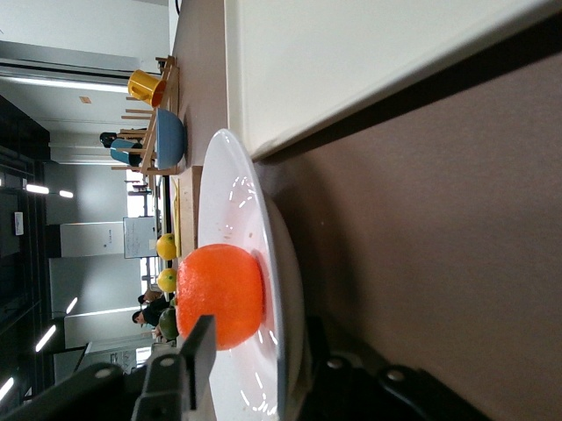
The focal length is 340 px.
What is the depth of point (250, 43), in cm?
26.1
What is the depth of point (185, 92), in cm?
70.4
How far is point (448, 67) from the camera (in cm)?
9.5
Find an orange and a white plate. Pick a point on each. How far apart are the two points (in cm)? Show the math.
Orange: at (219, 275), depth ~ 20.2 cm
White plate: at (255, 374), depth ~ 21.8 cm
Gap in the image plane ~ 7.0 cm
Depth gap = 21.8 - 20.2 = 1.6 cm
Total distance = sqrt(gap in the image plane**2 + depth gap**2) = sqrt(7.0**2 + 1.6**2) = 7.2 cm
